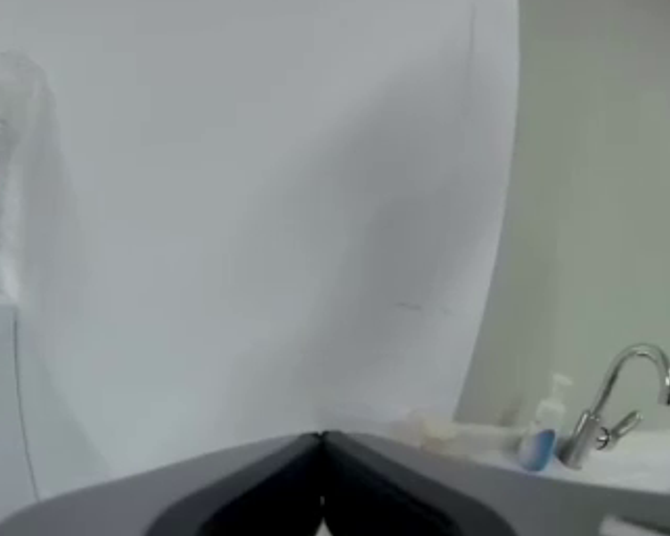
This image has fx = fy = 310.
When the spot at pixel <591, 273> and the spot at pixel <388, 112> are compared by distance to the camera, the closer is the spot at pixel <388, 112>.
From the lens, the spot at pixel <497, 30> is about 19.5 inches away.
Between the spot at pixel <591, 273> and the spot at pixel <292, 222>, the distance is 28.1 inches.
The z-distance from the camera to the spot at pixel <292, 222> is 20.4 inches.
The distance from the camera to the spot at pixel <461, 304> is 20.2 inches.
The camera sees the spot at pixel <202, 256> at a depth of 20.7 inches.
